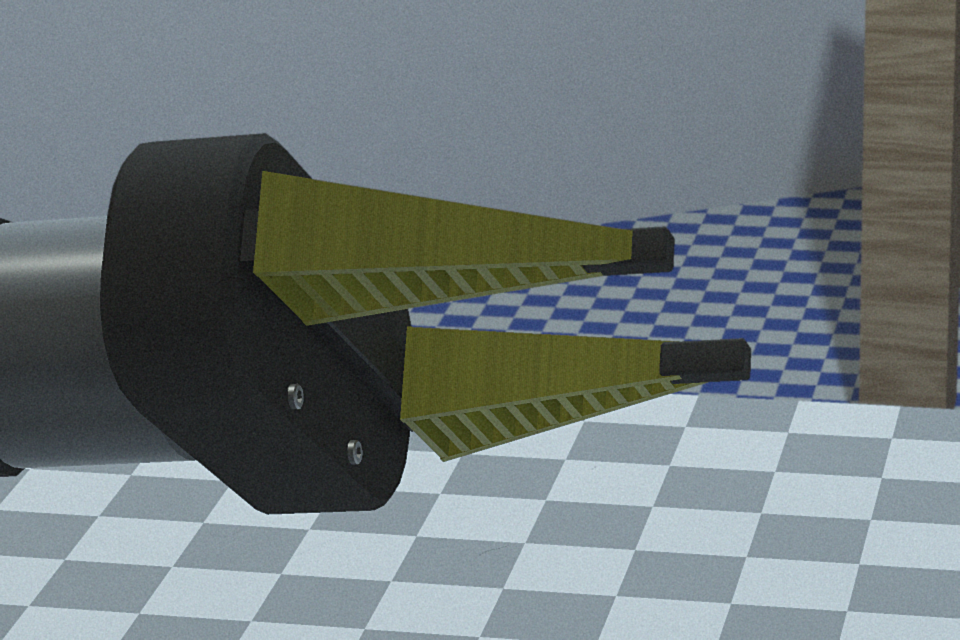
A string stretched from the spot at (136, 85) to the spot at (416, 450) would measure 2.51 metres.
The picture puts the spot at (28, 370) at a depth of 0.70 metres.
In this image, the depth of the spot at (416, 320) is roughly 3.48 metres.
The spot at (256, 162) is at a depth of 0.67 metres.
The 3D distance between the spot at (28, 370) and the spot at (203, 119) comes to 2.87 metres.
